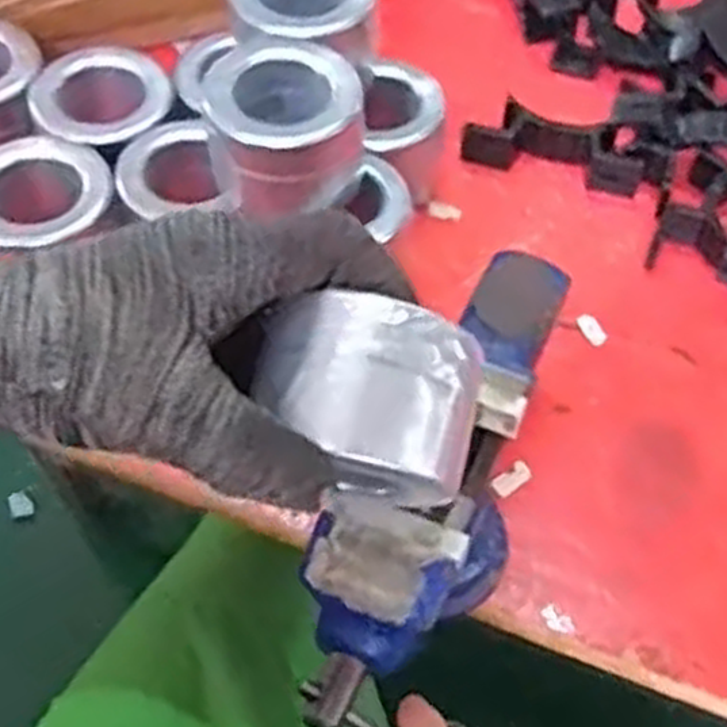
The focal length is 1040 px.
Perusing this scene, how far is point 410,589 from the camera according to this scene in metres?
0.35

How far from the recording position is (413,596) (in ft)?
1.16

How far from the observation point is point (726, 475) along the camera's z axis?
0.48 metres

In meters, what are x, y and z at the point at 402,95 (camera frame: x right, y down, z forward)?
(0.022, -0.140, 0.559)

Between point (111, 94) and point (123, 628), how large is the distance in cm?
30.3

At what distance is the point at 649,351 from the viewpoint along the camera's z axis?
1.707 feet

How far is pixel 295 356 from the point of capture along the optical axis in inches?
12.45

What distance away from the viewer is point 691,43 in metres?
0.61

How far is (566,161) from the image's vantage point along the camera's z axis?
59.5 cm

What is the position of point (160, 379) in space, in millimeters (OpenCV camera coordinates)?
(-54, 5, 289)

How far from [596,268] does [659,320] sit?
0.05 m

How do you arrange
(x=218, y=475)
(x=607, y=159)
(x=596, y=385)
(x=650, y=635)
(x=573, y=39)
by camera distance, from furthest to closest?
1. (x=573, y=39)
2. (x=607, y=159)
3. (x=596, y=385)
4. (x=650, y=635)
5. (x=218, y=475)

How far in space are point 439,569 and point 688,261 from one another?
0.927ft

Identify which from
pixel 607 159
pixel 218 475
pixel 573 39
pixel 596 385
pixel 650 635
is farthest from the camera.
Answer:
pixel 573 39

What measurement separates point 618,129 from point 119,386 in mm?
383

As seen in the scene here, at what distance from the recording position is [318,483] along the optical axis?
296 millimetres

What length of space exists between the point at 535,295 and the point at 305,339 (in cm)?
16.5

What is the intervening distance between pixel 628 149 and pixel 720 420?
0.17 m

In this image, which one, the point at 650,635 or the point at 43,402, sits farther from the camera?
the point at 650,635

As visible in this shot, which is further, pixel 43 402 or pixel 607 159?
pixel 607 159

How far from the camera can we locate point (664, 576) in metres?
0.45

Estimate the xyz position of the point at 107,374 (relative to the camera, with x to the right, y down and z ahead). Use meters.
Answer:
(-0.067, 0.003, 0.289)

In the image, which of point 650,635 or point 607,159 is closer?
point 650,635
